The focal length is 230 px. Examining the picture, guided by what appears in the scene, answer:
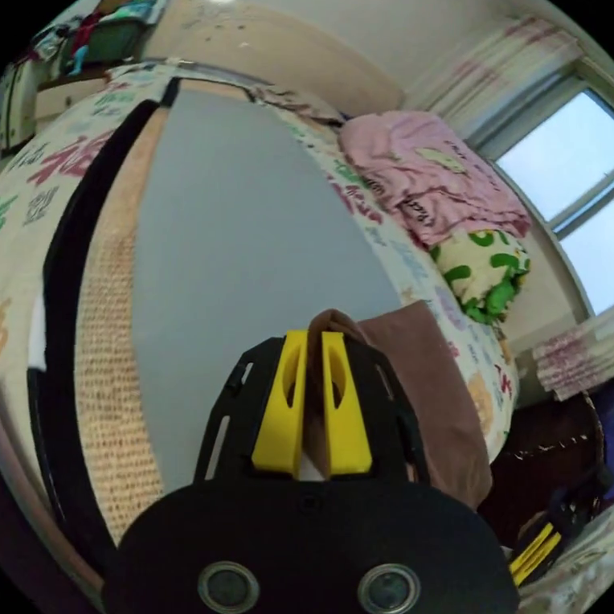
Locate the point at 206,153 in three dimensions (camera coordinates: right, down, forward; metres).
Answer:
(-0.288, -0.443, 0.530)

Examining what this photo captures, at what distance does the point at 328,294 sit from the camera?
1.473ft

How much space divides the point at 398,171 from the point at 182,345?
1.201 meters

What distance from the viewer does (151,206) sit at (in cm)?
35.0

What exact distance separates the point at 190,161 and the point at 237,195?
0.187 meters

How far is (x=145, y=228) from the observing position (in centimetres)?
32.0

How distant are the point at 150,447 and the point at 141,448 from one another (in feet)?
0.038

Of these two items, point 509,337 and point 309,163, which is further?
point 509,337

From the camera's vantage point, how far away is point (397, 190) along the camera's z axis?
3.089 feet

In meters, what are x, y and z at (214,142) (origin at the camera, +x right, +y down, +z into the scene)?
(-0.298, -0.530, 0.586)

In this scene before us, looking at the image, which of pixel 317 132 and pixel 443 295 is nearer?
pixel 443 295

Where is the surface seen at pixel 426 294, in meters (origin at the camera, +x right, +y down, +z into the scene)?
(0.435, -0.051, 0.759)

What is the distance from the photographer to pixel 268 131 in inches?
33.43

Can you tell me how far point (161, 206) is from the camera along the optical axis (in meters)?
0.361

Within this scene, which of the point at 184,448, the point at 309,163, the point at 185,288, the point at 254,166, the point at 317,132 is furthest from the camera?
the point at 317,132

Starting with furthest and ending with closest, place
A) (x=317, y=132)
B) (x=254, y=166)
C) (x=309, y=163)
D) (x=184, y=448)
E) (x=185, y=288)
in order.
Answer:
(x=317, y=132)
(x=309, y=163)
(x=254, y=166)
(x=185, y=288)
(x=184, y=448)

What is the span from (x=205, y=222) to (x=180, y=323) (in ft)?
0.694

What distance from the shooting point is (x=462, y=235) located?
0.954 meters

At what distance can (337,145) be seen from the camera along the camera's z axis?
51.31 inches

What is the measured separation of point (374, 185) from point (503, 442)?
1402mm

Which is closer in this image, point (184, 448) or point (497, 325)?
point (184, 448)

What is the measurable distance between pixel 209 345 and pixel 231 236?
0.711 feet

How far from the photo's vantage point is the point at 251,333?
1.067 feet
